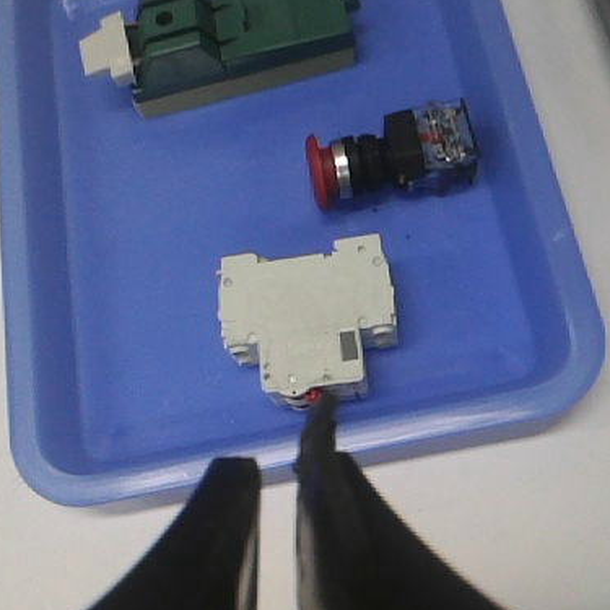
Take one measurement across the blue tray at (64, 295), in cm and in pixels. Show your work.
True size ≈ 25.5 cm
Opposite edges: (1, 239), (567, 210)
Apparent size = sqrt((567 - 1)^2 + (239 - 210)^2) = 567 px
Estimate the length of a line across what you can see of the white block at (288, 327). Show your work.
True size ≈ 7.3 cm
Opposite edges: (223, 338), (395, 311)
Apparent size = sqrt((395 - 223)^2 + (338 - 311)^2) = 174 px
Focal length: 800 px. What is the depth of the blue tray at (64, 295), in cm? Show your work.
Depth = focal length * true size / apparent size = 800 * 25.5 / 567 = 36.0 cm
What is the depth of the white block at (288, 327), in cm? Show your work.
Depth = focal length * true size / apparent size = 800 * 7.3 / 174 = 33.6 cm
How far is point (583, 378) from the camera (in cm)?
31.6
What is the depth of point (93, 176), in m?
0.413
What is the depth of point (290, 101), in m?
0.409
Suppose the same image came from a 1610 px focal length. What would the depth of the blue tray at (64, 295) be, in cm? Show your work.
Depth = focal length * true size / apparent size = 1610 * 25.5 / 567 = 72.4 cm
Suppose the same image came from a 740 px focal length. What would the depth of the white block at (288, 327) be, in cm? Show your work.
Depth = focal length * true size / apparent size = 740 * 7.3 / 174 = 31.0 cm
